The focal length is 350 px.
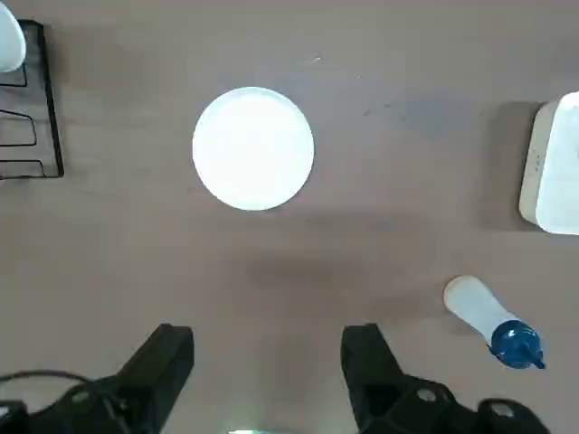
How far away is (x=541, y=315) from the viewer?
0.604 meters

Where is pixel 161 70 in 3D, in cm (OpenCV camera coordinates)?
(-19.8, -22.7, 52.6)

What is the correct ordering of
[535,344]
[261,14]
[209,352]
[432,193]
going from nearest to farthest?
[535,344] < [261,14] < [432,193] < [209,352]

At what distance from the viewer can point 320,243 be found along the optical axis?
0.580 metres

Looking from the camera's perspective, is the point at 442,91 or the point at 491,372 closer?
the point at 442,91

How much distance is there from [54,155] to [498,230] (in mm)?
729

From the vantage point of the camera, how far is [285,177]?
544 millimetres

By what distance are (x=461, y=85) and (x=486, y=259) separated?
0.932 feet

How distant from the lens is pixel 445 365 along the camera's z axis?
0.626 metres

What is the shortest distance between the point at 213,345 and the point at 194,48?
1.614ft

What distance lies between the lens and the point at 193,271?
593mm

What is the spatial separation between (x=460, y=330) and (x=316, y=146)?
1.335 feet

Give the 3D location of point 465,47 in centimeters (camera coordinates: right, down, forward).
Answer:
(25.7, -25.8, 51.6)

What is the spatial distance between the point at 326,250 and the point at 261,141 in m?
0.205

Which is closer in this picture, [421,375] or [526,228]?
[526,228]

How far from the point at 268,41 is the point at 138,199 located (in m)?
0.320

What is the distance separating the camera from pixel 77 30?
0.515 metres

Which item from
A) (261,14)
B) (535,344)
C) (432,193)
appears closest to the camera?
(535,344)

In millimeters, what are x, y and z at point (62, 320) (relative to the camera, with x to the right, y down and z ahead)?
(-407, 177, 615)

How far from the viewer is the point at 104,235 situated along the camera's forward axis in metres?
0.581

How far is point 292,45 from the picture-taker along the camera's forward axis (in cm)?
51.7

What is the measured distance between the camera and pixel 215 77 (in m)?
0.527

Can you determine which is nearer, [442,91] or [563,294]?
[442,91]
